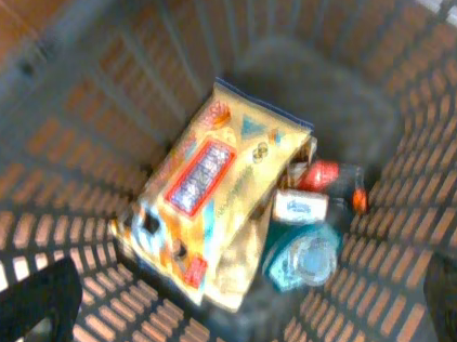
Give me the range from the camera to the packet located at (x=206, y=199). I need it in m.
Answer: 0.365 m.
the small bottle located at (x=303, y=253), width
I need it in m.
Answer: Looks like 0.087 m.
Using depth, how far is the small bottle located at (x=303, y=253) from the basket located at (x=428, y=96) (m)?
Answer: Roughly 0.226 m.
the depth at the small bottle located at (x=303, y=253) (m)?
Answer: Maybe 0.377 m.
